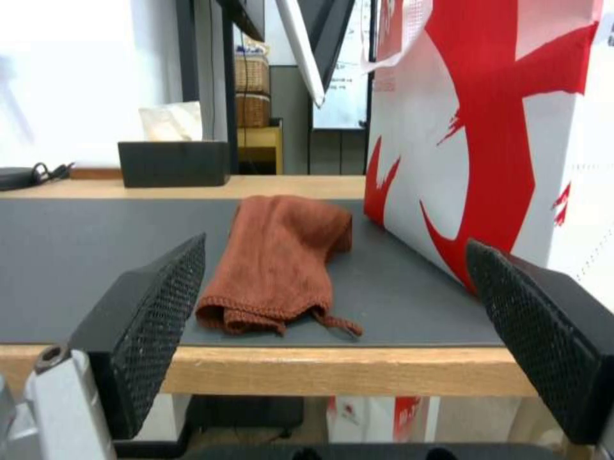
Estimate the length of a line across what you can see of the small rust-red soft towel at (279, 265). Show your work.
Real span ~ 11.8 cm
Edge pixels: (278, 333), (281, 195)
Span in the image = sqrt((281 - 278)**2 + (333 - 195)**2) = 138 px
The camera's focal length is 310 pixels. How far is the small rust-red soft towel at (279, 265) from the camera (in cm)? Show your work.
Depth = focal length * real span / span in the image = 310 * 11.8 / 138 = 26.5 cm
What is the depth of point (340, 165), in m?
2.915
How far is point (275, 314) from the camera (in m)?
0.231
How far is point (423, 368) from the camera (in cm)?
21.2
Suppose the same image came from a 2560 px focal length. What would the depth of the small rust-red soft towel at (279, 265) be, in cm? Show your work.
Depth = focal length * real span / span in the image = 2560 * 11.8 / 138 = 218.9 cm
